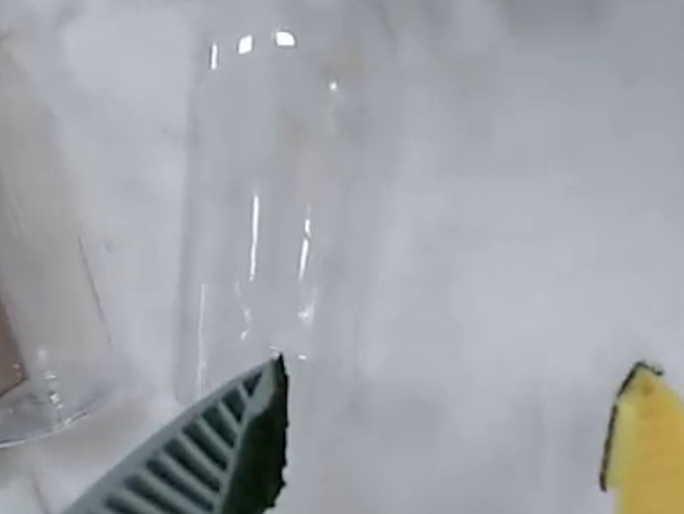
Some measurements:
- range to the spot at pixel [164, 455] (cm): 10.6
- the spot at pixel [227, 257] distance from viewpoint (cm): 21.9
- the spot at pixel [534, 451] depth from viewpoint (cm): 20.6
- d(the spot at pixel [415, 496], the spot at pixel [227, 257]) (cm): 8.3
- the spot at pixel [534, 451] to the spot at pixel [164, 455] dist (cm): 12.6
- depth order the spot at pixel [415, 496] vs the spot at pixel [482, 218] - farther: spot at pixel [415, 496]
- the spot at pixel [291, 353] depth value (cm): 22.1
